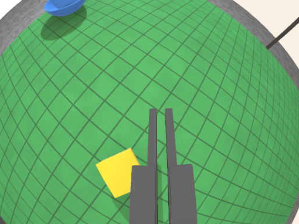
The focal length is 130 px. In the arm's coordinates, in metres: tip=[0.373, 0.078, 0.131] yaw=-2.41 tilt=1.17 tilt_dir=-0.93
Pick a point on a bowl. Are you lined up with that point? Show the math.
Bowl: at (66, 0)
Going straight down, the gripper lands at: (153, 119)
Gap right in the image ~ -0.237 m
Gap up in the image ~ 0.284 m
Image right, in the arm's axes = (cos(yaw), sin(yaw)) = (cos(-2.41), sin(-2.41)) = (-0.744, -0.668)
Image up, in the arm's axes = (-sin(yaw), cos(yaw)) = (0.668, -0.744)
Move = gap right * image right + gap up * image up = -0.237 * (-0.744, -0.668) + 0.284 * (0.668, -0.744) = (0.366, -0.053) m
New position = tip + move = (0.373, 0.078) + (0.366, -0.053) = (0.739, 0.025) m
Length of the move = sqrt(0.366**2 + (-0.053)**2) = 0.370 m
Lined up (within 0.02 m)? 0.370 >= 0.02, so no
